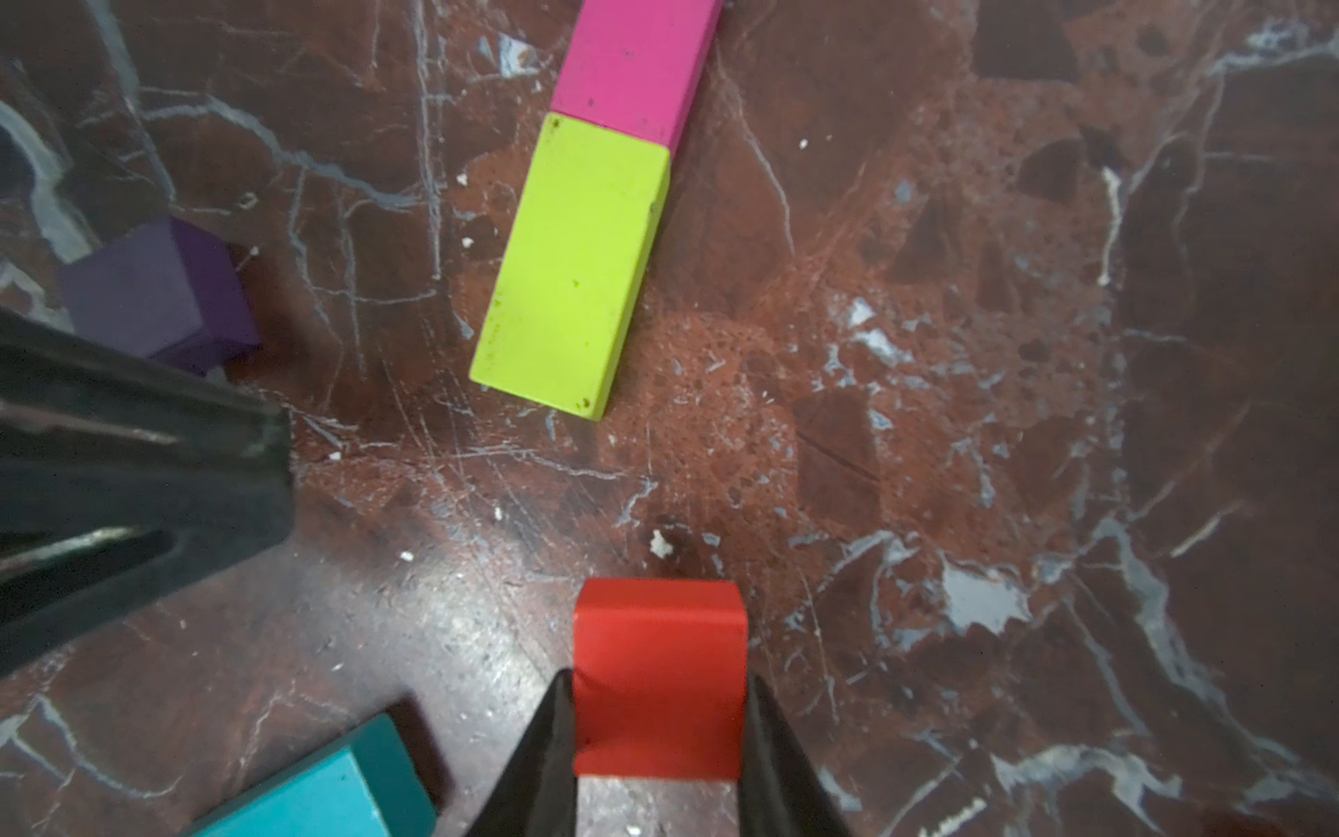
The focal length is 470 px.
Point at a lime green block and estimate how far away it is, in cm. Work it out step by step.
Pixel: (593, 199)
Edge pixels: (533, 400), (614, 131)
Apparent size = sqrt((614 - 533)^2 + (400 - 131)^2) = 281 px
Actual size ≈ 5.9 cm
Depth = focal length * actual size / apparent size = 470 * 5.9 / 281 = 9.9 cm
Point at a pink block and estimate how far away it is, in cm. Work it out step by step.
Pixel: (639, 42)
Edge pixels: (572, 37), (698, 77)
Apparent size = sqrt((698 - 572)^2 + (77 - 37)^2) = 132 px
Actual size ≈ 3.0 cm
Depth = focal length * actual size / apparent size = 470 * 3.0 / 132 = 10.7 cm
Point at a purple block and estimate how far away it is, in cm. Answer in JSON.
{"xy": [155, 300], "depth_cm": 10.9}
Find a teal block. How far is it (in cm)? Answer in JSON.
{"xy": [351, 792], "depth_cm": 10.4}
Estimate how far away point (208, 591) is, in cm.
12.2
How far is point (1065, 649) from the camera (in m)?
0.112
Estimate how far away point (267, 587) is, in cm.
12.2
